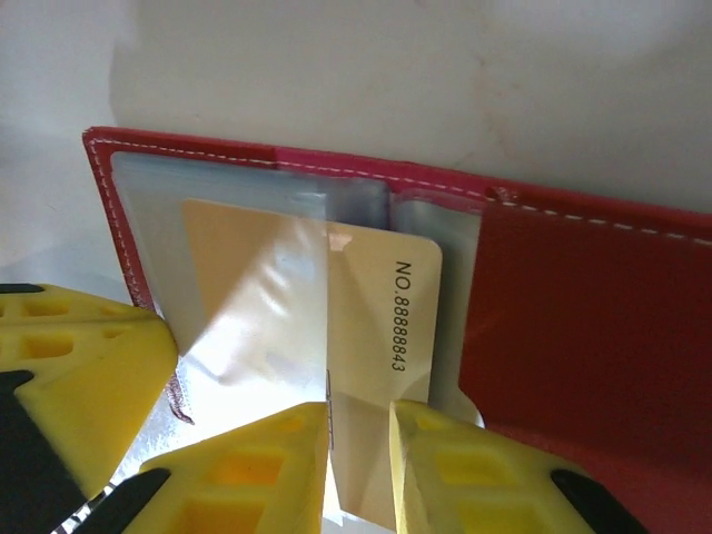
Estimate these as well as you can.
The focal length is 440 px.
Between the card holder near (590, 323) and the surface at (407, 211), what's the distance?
3.4cm

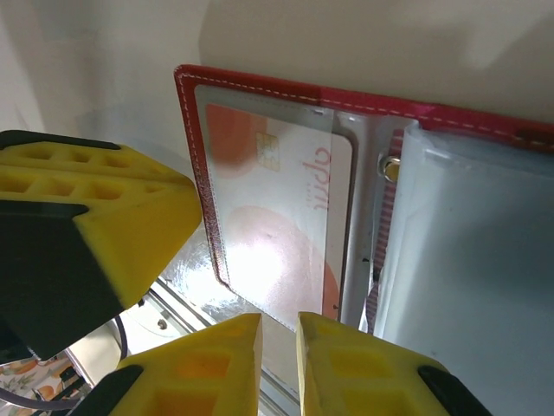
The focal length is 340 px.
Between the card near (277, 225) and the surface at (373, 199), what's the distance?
3.9cm

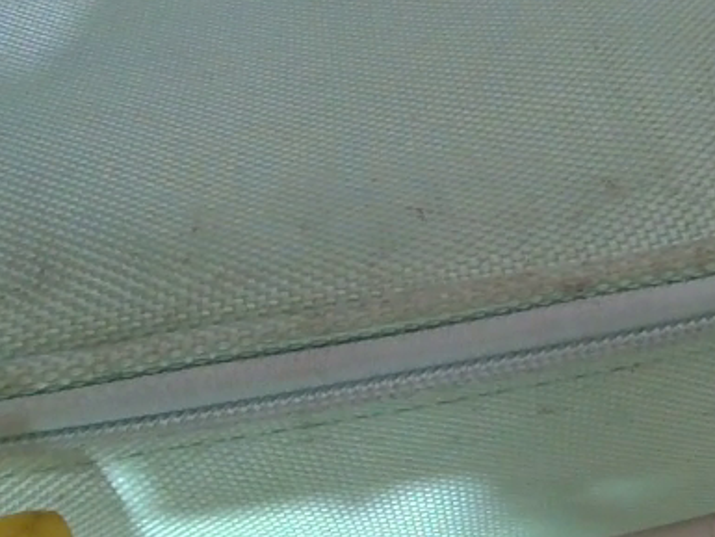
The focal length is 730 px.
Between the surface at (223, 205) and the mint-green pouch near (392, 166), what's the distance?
2.6cm

